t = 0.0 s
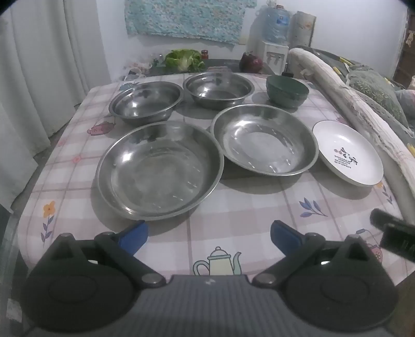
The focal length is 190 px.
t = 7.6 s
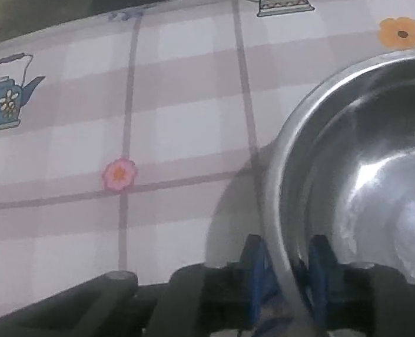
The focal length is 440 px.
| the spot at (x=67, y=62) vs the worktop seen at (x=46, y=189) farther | spot at (x=67, y=62) |
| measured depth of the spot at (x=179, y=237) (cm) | 22 |
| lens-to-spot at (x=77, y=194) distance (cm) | 25 |
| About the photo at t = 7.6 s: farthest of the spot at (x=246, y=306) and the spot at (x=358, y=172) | spot at (x=358, y=172) |
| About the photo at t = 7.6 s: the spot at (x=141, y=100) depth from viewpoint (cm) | 28 |
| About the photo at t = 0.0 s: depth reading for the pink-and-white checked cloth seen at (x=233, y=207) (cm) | 27 |
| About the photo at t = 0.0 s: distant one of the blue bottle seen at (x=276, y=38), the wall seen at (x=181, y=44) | wall |
